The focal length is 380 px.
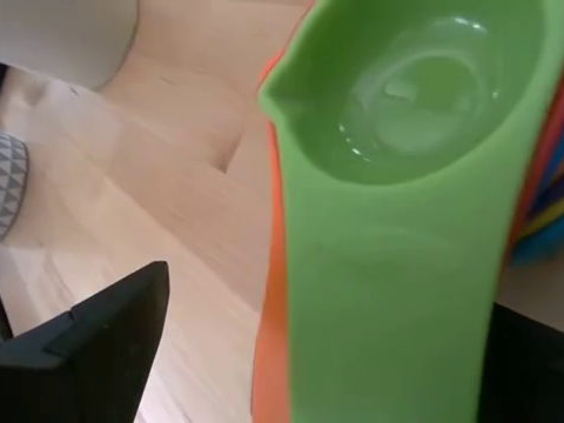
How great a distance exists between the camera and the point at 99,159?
0.297m

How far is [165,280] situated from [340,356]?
1.94 inches

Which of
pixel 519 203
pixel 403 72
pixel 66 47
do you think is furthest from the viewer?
pixel 66 47

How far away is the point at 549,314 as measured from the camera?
0.114 metres

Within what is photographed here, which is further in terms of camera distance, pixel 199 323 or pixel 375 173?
pixel 199 323

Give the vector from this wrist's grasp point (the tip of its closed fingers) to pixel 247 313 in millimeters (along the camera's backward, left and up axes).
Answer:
(-67, 17, -29)

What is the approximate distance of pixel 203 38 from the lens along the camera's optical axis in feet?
0.799

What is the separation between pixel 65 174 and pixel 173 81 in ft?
0.513

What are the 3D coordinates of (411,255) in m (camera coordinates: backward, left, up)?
(-0.065, -0.021, -0.007)

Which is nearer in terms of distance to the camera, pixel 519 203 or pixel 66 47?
pixel 519 203

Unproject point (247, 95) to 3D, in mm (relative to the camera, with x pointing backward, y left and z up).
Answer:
(-207, 19, 63)

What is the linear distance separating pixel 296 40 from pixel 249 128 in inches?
4.72

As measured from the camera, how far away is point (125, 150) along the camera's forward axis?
27.5cm

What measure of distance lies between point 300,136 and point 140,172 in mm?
202

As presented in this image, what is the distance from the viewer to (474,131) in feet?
0.222

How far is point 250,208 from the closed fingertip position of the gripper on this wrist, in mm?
83

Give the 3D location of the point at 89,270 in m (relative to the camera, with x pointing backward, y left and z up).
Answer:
(-0.271, 0.142, -0.044)

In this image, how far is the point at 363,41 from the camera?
0.271 ft

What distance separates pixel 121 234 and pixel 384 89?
0.727ft

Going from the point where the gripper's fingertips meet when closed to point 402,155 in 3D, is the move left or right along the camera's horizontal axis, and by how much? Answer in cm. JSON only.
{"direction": "right", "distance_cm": 2.3}

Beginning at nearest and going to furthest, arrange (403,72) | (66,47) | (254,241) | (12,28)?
(403,72), (254,241), (12,28), (66,47)

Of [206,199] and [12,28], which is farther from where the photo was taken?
[12,28]

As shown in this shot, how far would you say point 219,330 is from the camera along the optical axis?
0.608 ft

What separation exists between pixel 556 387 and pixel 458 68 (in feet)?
0.180

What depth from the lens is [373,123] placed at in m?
0.082

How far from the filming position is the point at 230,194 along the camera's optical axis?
199 mm

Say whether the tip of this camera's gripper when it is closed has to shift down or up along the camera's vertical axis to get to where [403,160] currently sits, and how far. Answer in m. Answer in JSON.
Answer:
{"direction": "up", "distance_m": 0.028}
